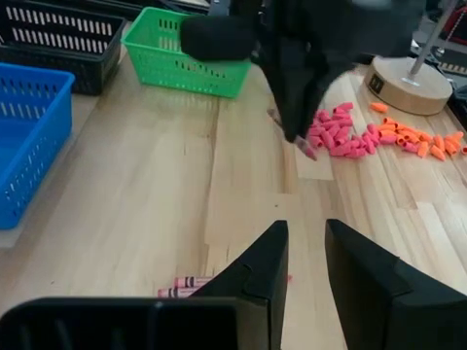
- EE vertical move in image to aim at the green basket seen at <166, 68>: Up.
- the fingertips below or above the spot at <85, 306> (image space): Above.
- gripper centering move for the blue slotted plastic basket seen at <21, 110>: 265 mm to the left / 9 mm up.
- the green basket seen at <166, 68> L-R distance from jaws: 151 mm to the left.
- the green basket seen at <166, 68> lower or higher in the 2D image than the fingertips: Higher.
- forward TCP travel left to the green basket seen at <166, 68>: 310 mm.
